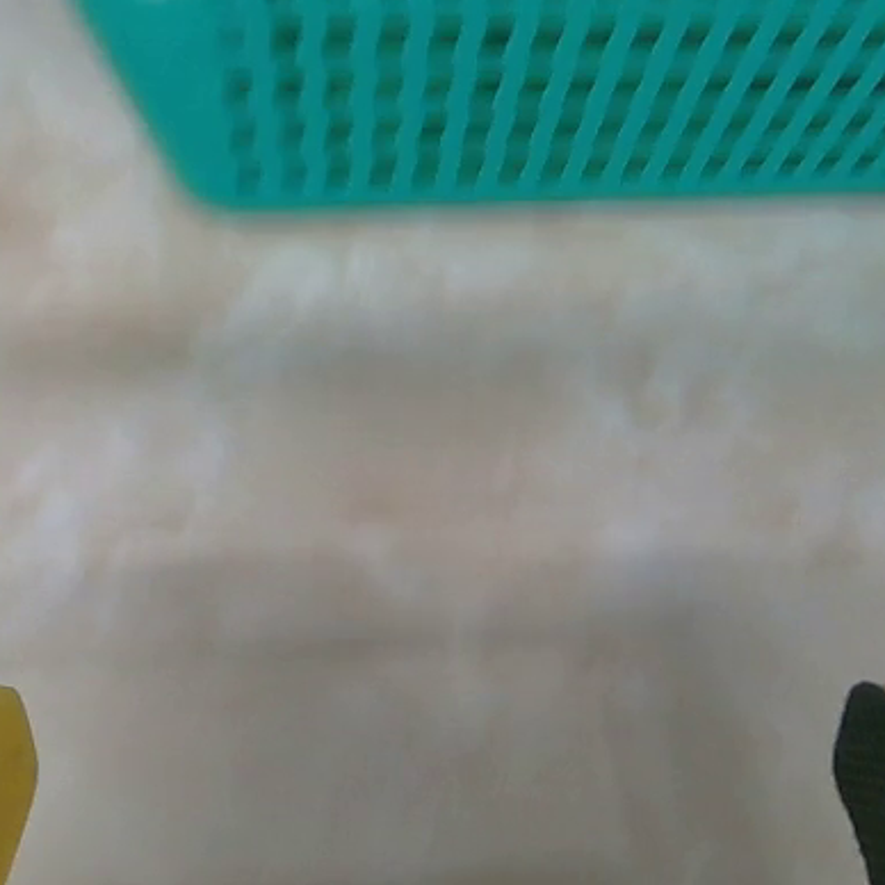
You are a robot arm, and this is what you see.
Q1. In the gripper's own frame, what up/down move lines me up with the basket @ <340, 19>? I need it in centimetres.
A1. Move 6.3 cm up.

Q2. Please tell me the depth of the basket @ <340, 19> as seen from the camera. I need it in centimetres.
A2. I'd say 16.8 cm.

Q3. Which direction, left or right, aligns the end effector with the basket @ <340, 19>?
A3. Confirmed: left.

